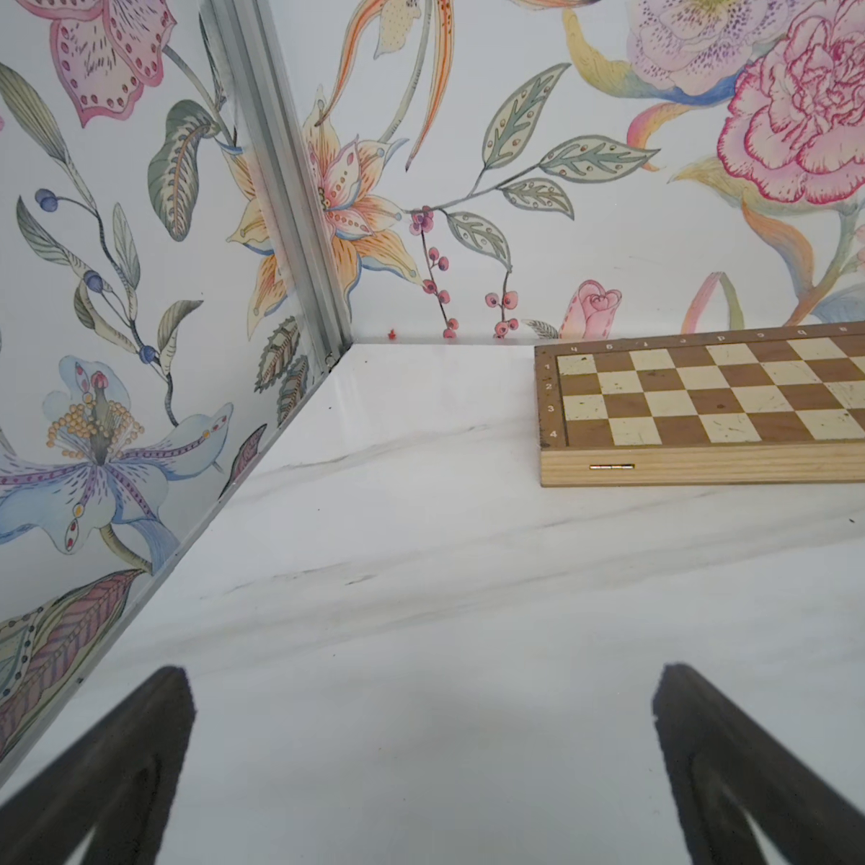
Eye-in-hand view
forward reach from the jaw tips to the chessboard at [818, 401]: 7.7 inches
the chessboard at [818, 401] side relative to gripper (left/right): Right
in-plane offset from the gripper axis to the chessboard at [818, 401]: 9.0 inches to the right / 1.2 inches down
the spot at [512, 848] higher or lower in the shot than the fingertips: Lower
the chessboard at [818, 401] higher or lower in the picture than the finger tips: Higher
